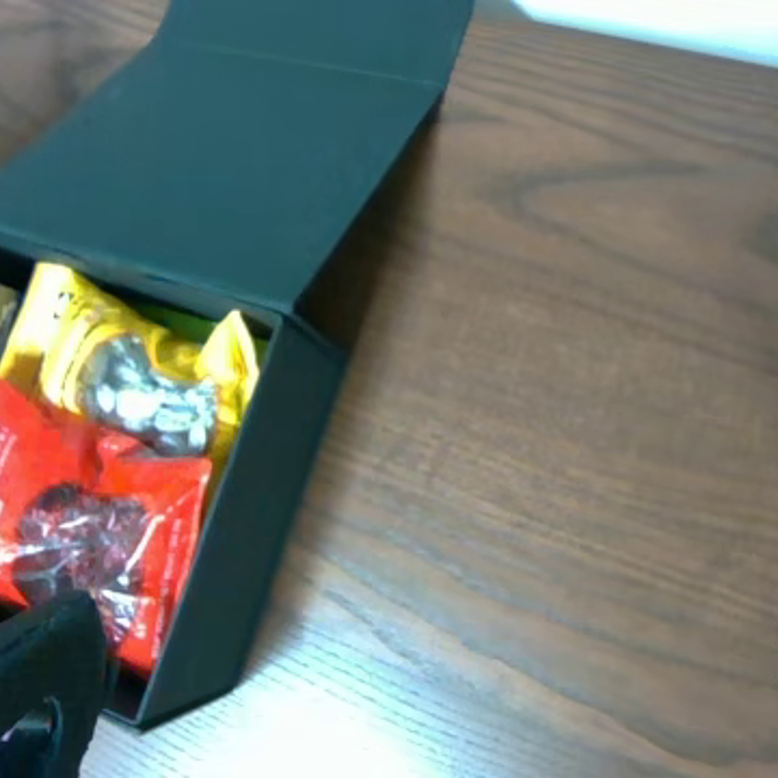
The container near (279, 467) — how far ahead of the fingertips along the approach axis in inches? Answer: 8.6 inches
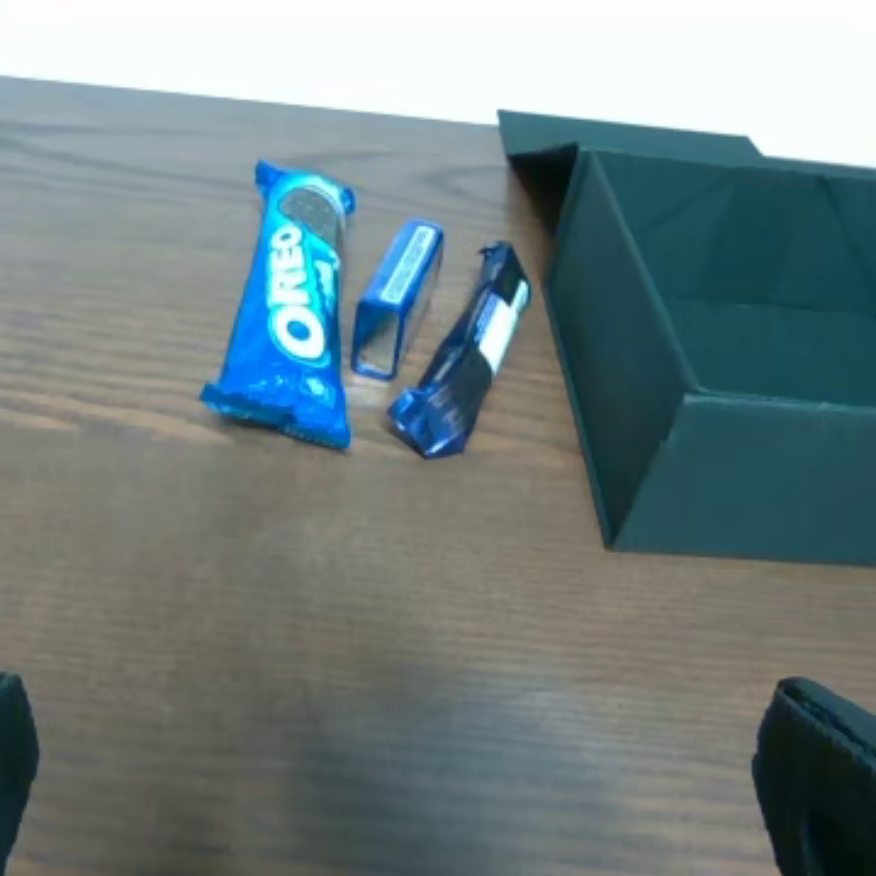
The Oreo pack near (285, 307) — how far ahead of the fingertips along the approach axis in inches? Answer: 9.7 inches
